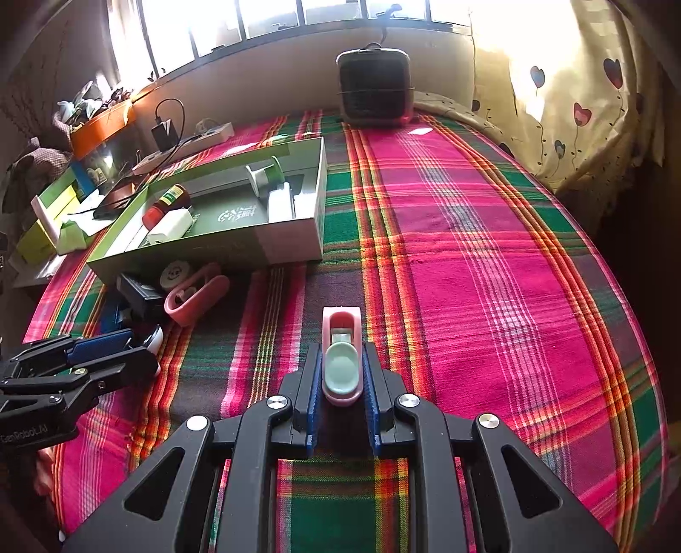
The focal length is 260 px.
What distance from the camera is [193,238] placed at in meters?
0.156

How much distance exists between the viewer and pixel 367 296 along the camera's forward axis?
0.153 m

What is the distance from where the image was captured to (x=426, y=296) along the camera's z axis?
0.147 m

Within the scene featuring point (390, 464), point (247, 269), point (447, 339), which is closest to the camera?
point (390, 464)

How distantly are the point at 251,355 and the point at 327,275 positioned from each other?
6.8 centimetres

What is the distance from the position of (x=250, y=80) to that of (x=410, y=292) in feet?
2.024

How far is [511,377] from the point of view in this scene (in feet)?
0.351

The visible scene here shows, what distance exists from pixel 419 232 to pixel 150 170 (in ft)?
1.898

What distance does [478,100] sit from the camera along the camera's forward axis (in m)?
0.406

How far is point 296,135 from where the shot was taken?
14.05 inches

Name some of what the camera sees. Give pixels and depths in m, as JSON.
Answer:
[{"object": "mint lid", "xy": [340, 362], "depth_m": 0.107}, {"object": "plaid cloth", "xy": [468, 255], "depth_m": 0.163}]

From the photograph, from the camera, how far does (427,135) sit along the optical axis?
318 mm

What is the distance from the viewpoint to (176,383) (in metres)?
0.128

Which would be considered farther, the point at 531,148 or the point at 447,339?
the point at 531,148

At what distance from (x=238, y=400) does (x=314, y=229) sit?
0.107m

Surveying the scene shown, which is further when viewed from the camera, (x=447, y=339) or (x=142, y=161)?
(x=142, y=161)

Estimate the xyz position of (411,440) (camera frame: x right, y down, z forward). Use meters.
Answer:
(0.022, 0.046, 0.066)

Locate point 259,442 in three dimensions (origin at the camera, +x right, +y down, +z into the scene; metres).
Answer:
(-0.022, 0.043, 0.061)
